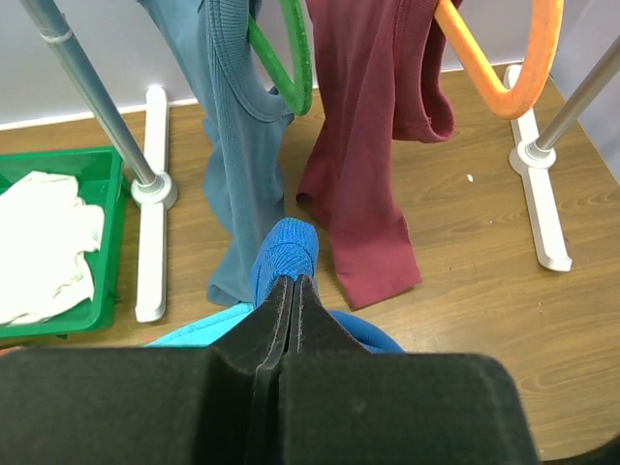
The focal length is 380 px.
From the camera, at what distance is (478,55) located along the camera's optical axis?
0.173 meters

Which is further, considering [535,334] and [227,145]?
[535,334]

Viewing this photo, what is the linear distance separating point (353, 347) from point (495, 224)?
0.527m

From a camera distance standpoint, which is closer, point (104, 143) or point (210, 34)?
point (210, 34)

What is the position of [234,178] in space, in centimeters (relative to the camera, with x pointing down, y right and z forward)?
(-4.5, -6.0, 29.5)

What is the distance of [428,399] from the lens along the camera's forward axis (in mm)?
31

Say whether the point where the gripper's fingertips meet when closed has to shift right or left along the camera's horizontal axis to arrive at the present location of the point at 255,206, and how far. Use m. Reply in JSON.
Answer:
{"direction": "left", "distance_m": 0.044}

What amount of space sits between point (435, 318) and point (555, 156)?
0.314m

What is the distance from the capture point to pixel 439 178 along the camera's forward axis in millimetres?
572

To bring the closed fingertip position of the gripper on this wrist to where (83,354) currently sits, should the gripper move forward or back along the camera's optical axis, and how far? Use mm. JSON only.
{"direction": "back", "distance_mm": 115}

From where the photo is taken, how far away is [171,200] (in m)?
0.533

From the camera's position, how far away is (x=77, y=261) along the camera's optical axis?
49.1 cm

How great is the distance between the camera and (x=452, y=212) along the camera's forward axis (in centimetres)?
54.7

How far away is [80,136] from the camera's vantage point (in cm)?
59.8

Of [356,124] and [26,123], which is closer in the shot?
[356,124]

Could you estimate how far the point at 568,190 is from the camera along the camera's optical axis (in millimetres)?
568

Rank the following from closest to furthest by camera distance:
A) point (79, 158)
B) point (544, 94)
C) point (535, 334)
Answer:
point (535, 334), point (79, 158), point (544, 94)

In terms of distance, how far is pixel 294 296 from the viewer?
0.395ft

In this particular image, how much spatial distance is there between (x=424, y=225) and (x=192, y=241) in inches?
12.81

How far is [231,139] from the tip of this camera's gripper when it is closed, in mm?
150

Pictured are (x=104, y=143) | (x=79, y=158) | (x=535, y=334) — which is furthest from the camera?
(x=104, y=143)

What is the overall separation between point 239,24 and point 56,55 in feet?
0.765

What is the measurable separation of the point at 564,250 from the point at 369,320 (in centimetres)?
27.9

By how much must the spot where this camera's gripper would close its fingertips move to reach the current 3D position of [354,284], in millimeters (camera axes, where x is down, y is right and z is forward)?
(41, 59, 331)

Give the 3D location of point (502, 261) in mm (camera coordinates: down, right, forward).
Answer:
(33, 260, 517)

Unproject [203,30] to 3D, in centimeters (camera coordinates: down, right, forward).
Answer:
(-13.9, -7.3, 25.2)
